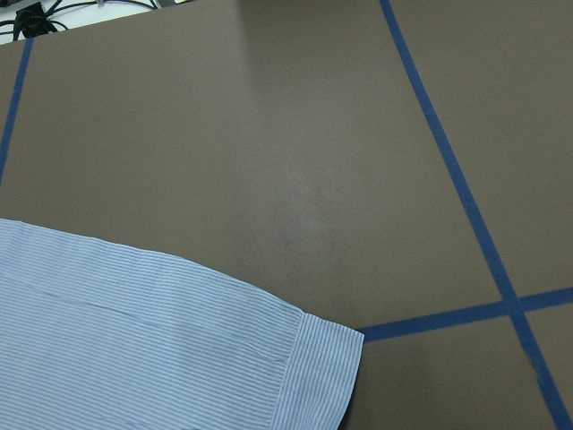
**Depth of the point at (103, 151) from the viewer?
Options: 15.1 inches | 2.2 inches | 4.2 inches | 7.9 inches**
15.1 inches

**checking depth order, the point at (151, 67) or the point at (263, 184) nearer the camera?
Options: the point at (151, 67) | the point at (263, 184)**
the point at (263, 184)

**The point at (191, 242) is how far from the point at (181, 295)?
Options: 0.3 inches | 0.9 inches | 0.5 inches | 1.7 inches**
1.7 inches

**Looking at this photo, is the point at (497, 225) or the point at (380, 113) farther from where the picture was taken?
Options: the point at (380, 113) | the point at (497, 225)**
the point at (380, 113)

